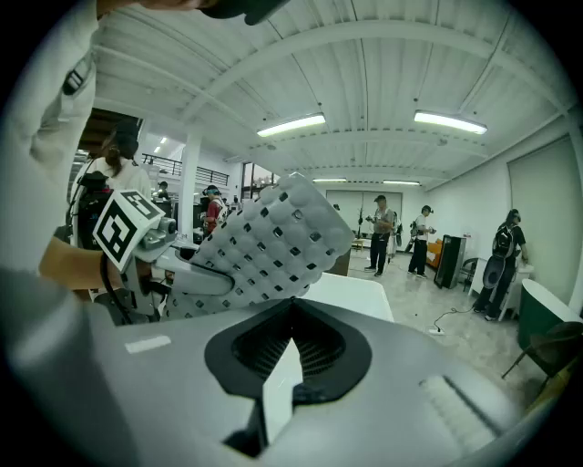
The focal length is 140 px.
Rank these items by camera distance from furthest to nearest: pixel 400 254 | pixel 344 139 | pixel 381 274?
pixel 400 254, pixel 381 274, pixel 344 139

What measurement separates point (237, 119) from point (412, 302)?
424.1cm

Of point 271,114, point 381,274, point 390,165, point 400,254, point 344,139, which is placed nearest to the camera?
point 271,114

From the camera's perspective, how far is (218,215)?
6.903 feet

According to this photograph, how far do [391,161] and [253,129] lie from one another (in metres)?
3.548

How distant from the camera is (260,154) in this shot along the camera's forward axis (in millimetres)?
3542

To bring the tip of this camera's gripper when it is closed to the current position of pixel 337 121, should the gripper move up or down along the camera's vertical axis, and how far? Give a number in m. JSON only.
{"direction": "up", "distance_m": 1.966}

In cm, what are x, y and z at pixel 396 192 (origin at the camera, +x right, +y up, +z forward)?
(412.9, 153.8, 468.0)

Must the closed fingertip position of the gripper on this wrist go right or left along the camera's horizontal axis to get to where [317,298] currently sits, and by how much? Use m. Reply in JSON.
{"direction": "right", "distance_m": 0.244}

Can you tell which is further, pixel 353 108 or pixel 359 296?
pixel 353 108

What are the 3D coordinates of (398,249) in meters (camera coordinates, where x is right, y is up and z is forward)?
(4.327, -0.758, 4.875)

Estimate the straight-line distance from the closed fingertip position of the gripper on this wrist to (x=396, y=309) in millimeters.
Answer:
2257

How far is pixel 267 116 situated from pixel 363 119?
162.2 centimetres

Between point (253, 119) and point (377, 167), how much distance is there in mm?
3609

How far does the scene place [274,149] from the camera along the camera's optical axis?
8.401 ft

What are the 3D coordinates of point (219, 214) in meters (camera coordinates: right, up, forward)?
(-1.240, 0.271, 2.108)

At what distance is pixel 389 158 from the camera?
289.4cm

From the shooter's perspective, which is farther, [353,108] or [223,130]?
[223,130]

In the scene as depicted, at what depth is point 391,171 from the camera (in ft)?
11.195

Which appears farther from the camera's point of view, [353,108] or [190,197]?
[190,197]

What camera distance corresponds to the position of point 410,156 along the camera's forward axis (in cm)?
251.3

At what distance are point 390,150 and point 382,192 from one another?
278.6 centimetres

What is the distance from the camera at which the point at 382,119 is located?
1637 millimetres

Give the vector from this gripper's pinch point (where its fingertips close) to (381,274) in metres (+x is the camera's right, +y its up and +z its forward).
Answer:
(1.988, -0.922, 2.642)

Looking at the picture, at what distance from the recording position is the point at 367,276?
2.692 meters

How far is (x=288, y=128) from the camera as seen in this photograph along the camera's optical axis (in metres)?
1.869

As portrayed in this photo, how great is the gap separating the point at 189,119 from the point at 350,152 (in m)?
3.545
